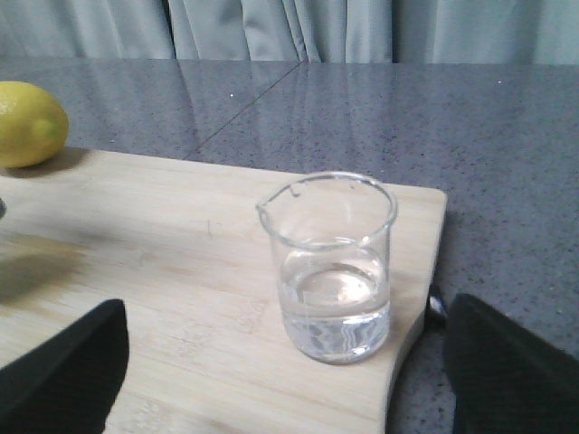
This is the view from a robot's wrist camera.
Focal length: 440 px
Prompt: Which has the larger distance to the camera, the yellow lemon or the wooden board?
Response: The yellow lemon.

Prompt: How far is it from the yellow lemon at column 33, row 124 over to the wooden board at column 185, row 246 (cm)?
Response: 16.4 cm.

